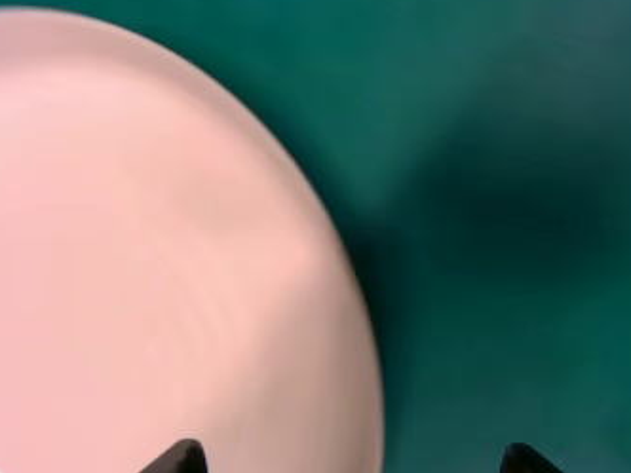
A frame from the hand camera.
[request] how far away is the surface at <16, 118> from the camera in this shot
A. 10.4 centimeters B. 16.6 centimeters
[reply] B.
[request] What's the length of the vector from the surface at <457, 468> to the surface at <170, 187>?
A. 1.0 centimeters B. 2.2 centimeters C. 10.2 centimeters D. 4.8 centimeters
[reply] C.
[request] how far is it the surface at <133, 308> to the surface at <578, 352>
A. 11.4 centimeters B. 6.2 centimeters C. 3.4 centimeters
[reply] A.
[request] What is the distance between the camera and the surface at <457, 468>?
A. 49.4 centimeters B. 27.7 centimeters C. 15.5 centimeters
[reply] C.
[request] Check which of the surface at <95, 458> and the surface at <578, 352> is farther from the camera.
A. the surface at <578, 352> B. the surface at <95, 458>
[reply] B.
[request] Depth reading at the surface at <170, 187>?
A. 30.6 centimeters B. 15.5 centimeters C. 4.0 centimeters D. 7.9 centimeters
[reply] B.
